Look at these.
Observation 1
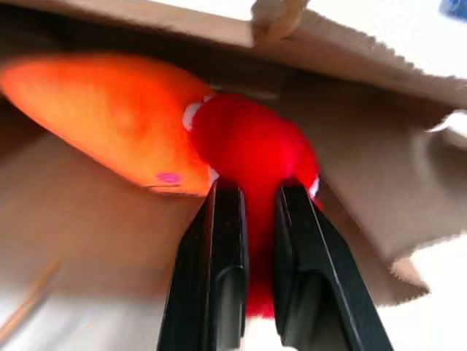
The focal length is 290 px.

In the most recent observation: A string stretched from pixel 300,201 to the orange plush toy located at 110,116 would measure 0.086 metres.
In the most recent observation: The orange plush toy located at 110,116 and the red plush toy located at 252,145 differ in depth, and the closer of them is the red plush toy.
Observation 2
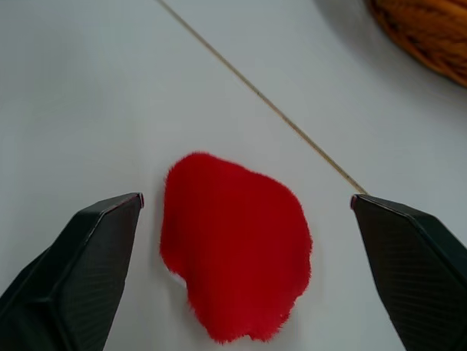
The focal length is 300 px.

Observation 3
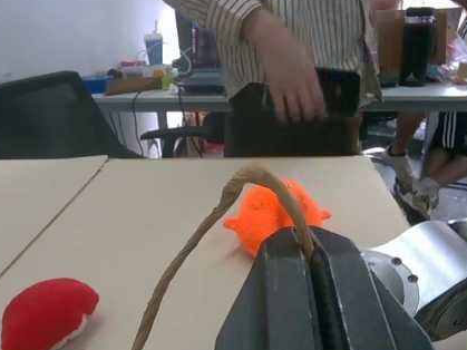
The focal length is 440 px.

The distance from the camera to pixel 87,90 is 1.181 metres.
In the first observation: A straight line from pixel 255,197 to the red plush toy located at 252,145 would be 0.017 metres long.
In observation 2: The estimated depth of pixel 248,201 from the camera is 0.124 metres.
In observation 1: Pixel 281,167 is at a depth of 0.081 metres.
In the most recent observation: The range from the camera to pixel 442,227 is 0.247 metres.
